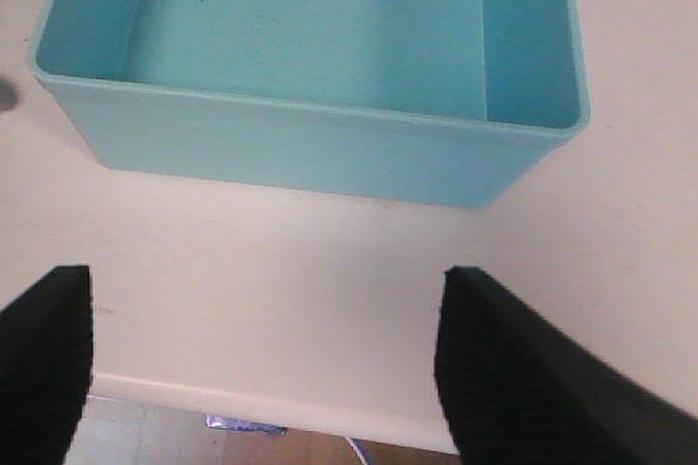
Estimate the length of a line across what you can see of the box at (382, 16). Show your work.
Real size ~ 23.9 cm
Edge pixels: (45, 16), (574, 16)
Size in pixels = 574 - 45 = 529 px
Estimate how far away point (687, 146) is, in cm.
41.2
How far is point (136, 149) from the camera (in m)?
0.359
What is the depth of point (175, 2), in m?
0.444
